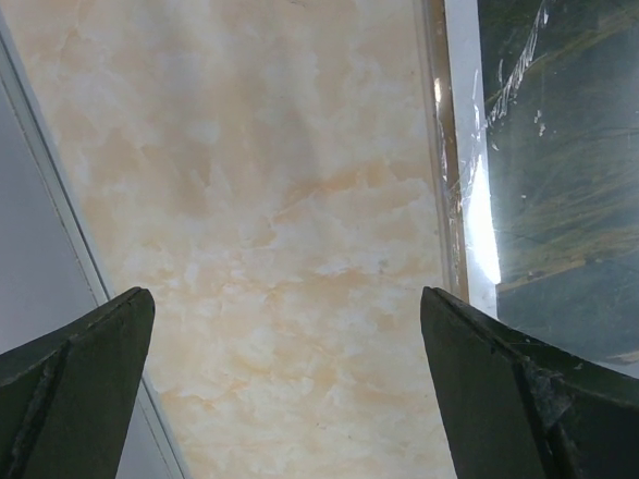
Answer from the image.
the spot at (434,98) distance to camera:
20.5 cm
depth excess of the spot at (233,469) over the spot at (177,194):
6.5 cm
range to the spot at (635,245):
21.0 cm
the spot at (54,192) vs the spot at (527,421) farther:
the spot at (54,192)
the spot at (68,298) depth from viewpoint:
30.6 cm
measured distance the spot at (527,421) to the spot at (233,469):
27.2 cm
